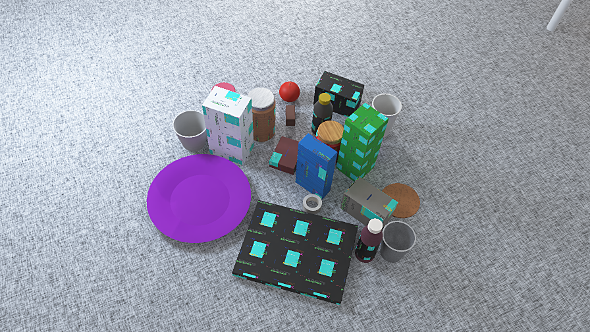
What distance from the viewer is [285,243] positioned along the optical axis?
118.3 centimetres

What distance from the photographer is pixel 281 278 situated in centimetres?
113.3

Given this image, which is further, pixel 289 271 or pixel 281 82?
pixel 281 82

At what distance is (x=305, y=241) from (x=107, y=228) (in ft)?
1.562

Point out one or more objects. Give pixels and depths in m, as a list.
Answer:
- box [285, 155]: 1.314 m
- cup [190, 128]: 1.365 m
- bottle [321, 111]: 1.313 m
- jar [263, 113]: 1.270 m

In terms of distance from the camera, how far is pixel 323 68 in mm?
1542

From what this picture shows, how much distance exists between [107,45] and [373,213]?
98.1 centimetres

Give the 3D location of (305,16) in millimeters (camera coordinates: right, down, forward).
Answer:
(36, -495, 1673)

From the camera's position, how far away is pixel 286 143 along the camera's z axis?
133.7 cm

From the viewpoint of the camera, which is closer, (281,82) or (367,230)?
(367,230)

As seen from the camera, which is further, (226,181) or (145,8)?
(145,8)

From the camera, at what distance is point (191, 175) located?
1.297 m

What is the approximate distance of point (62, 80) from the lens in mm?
1469

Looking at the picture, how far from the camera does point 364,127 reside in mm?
1156

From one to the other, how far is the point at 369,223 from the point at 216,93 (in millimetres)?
474

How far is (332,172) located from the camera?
3.985ft

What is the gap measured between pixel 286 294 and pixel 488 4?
4.130ft

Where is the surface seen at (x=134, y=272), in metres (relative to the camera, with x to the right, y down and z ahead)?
(-0.365, 0.242, 1.149)
